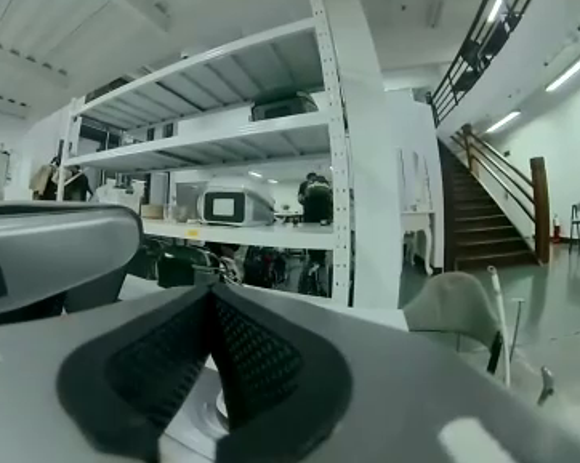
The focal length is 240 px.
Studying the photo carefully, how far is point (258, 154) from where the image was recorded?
1327 millimetres

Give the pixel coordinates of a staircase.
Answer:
[495, 210]

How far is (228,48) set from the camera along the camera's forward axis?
2.754 ft

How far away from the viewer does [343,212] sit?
795 mm

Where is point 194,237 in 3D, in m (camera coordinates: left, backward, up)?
(0.384, -0.951, -0.038)

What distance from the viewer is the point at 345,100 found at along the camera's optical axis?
3.783ft

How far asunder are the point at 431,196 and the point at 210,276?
2.739 m

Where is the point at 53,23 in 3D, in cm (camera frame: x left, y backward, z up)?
(212.9, -96.8, 186.3)

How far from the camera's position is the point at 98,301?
0.802m

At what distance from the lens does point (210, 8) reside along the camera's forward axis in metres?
1.368

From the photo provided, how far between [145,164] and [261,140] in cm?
97.4

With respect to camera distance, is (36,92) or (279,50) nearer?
(279,50)

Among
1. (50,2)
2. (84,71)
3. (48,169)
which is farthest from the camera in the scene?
(48,169)

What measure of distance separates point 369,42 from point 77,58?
3.082 m

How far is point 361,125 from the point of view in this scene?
115.0 centimetres

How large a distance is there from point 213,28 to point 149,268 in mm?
1937

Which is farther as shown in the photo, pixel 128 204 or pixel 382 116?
pixel 128 204

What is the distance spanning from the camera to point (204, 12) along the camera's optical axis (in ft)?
4.539
